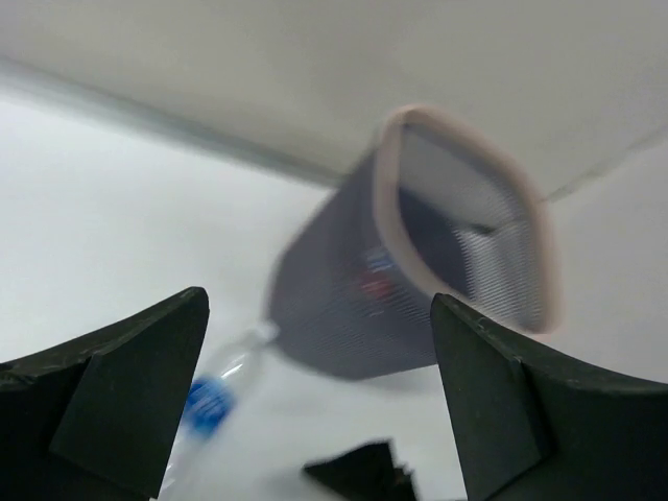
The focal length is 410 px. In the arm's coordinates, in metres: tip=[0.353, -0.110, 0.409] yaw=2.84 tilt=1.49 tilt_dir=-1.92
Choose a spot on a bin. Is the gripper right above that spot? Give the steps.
Bin: at (418, 261)
Where the gripper would land: (120, 444)
Offset right in the image ≈ 0.139 m
Offset up in the image ≈ 0.110 m
Image right, in the arm's axes = (cos(yaw), sin(yaw)) = (cos(2.84), sin(2.84)) = (-0.955, 0.297)
Image up, in the arm's axes = (-sin(yaw), cos(yaw)) = (-0.297, -0.955)
Move = offset right · image right + offset up · image up = 0.139 · (-0.955, 0.297) + 0.110 · (-0.297, -0.955) = (-0.165, -0.064) m
Target = tip + move = (0.353, -0.110) + (-0.165, -0.064) = (0.188, -0.174) m
Length of the move = √((-0.165)² + (-0.064)²) = 0.177 m
Lined up (within 0.02 m)? 0.177 ≥ 0.02, so no
